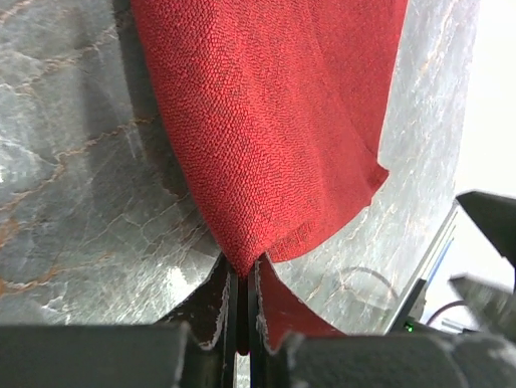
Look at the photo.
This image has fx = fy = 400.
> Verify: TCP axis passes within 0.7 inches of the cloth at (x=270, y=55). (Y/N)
N
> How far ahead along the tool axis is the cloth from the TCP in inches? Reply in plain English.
Approx. 2.9 inches.
